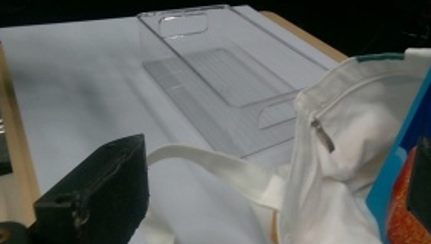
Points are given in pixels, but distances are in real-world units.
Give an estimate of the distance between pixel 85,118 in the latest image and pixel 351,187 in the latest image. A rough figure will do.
32 centimetres
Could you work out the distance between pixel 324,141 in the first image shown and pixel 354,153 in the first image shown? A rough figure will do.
3 centimetres
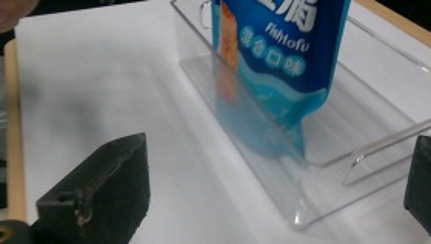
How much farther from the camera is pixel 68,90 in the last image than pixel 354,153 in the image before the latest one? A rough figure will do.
7 centimetres
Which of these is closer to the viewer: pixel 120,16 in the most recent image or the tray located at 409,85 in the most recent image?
The tray located at 409,85 in the most recent image
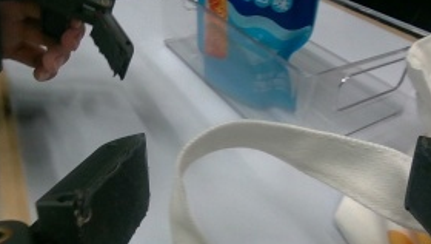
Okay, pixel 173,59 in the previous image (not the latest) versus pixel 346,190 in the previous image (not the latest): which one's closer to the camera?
Pixel 346,190 in the previous image (not the latest)
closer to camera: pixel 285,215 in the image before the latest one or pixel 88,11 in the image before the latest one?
Pixel 285,215 in the image before the latest one
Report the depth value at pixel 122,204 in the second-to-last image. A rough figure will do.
8 centimetres
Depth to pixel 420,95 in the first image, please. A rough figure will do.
25 centimetres
